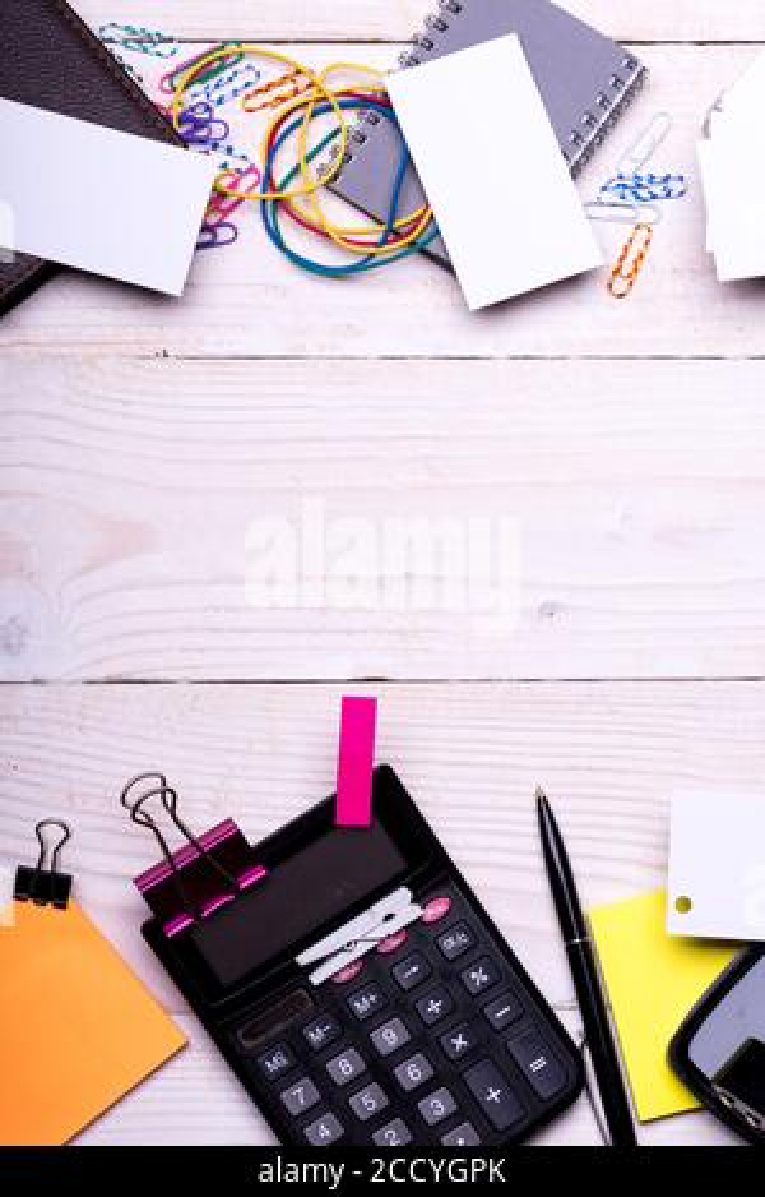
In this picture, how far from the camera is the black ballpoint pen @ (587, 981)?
Approx. 85.2 cm.
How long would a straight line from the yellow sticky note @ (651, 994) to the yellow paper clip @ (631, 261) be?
Approx. 25.9 cm.
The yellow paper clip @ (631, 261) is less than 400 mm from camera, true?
No.
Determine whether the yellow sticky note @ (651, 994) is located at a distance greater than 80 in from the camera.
No.
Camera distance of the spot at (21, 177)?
Approx. 88.7 cm.
